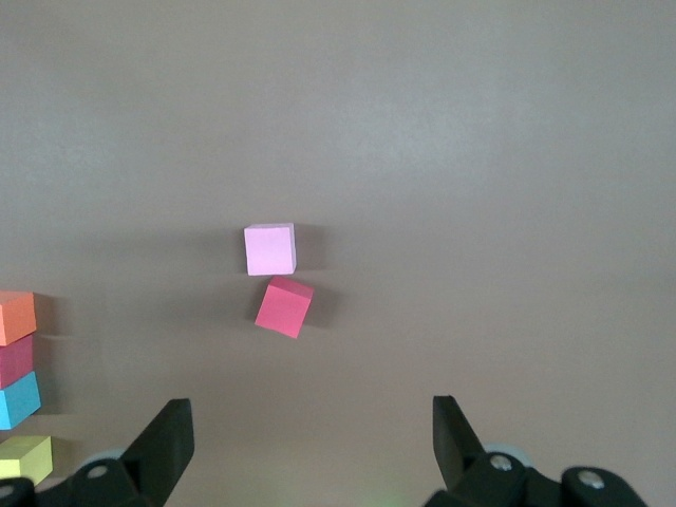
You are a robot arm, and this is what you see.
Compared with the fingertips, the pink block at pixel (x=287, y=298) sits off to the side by two inches to the left.
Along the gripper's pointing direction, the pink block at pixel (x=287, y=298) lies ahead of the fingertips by fifteen inches.
